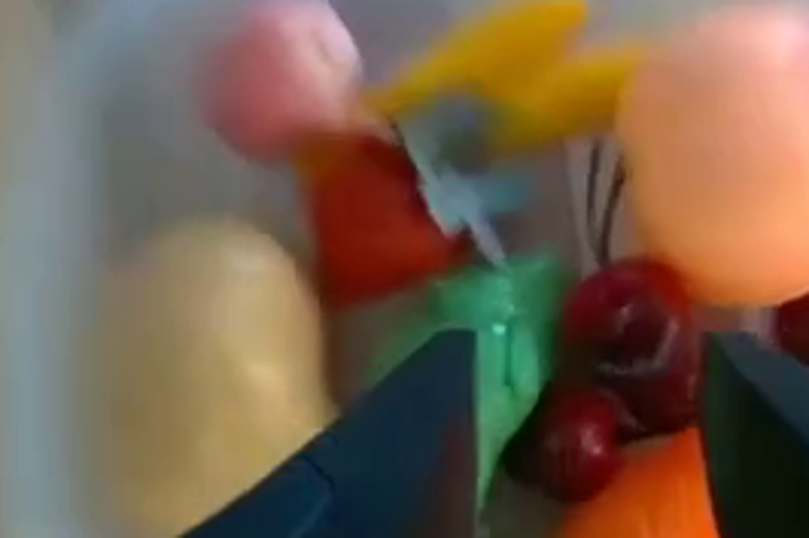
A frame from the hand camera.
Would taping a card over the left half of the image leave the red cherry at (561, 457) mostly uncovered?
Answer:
Yes
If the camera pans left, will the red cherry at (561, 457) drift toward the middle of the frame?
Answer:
No
